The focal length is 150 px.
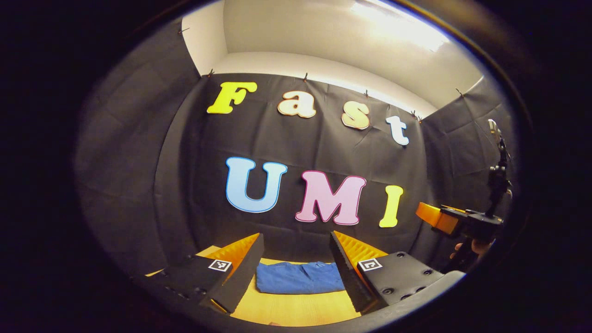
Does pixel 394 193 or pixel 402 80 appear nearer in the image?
pixel 394 193

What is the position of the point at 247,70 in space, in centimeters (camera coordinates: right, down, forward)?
(-39.9, -94.8, 91.7)

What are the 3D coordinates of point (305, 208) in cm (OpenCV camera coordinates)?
(5.1, 21.9, 72.6)

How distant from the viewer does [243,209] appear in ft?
2.408

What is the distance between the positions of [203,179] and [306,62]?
1323 mm

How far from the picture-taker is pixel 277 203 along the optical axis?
0.736 m

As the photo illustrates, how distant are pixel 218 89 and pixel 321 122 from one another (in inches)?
32.96

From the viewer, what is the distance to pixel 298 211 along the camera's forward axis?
2.384 ft

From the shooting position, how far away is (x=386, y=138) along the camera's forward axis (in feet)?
2.522

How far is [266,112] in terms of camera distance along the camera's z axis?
809 millimetres

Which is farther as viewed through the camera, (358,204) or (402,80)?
(402,80)

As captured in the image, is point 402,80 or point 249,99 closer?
point 249,99

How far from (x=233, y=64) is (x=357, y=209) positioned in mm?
1645

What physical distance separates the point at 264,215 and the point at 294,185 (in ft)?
0.803

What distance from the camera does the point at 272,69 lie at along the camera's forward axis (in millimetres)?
917

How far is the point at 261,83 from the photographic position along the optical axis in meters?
0.846

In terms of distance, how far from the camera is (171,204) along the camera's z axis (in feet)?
2.190

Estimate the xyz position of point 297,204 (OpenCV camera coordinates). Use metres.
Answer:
(0.011, 0.195, 0.732)

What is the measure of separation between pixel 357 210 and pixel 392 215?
259mm

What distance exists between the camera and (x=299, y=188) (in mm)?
742

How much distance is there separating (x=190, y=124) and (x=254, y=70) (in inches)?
27.72
